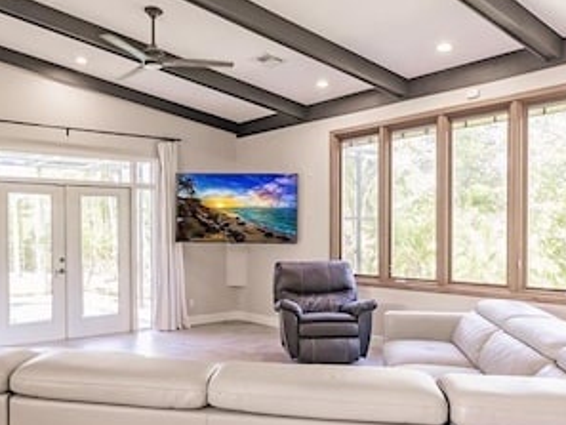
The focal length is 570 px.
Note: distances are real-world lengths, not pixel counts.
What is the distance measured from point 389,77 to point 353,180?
140 cm

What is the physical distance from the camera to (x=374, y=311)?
626 cm

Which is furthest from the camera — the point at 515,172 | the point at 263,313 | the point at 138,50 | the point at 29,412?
the point at 263,313

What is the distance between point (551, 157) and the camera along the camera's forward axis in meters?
5.57

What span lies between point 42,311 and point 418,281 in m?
4.41

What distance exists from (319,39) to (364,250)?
2699 mm

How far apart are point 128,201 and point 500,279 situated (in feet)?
14.8

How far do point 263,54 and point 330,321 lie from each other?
9.23 feet

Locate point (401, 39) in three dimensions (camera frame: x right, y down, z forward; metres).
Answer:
(1.04, -1.58, 5.59)

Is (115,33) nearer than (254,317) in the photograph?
Yes

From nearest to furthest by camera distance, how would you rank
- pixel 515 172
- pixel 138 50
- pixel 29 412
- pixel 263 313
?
pixel 29 412 < pixel 138 50 < pixel 515 172 < pixel 263 313

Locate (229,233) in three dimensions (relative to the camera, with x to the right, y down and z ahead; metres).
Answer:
(-0.75, 0.29, 7.66)

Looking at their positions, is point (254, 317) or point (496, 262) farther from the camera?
point (254, 317)

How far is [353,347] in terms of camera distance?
5.46m

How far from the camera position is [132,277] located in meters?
7.43

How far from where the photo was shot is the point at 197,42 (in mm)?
5847

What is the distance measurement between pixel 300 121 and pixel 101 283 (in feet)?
11.1

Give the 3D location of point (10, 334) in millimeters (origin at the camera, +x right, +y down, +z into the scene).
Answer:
(-3202, 1428, 6273)

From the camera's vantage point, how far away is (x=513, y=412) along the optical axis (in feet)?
6.12

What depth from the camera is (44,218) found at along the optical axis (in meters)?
6.64

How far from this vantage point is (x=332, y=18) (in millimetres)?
5207

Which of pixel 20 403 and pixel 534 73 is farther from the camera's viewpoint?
pixel 534 73

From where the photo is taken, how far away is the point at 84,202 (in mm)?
7028
